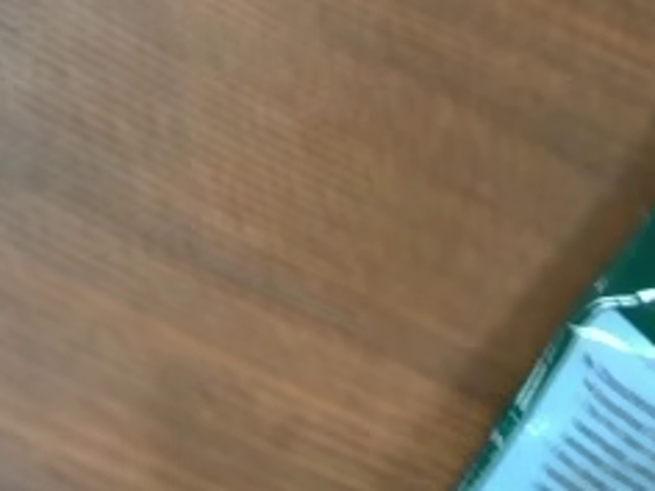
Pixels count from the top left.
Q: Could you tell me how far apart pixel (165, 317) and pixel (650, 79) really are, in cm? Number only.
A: 11
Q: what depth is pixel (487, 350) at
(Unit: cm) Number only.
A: 18
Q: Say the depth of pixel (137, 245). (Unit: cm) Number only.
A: 17
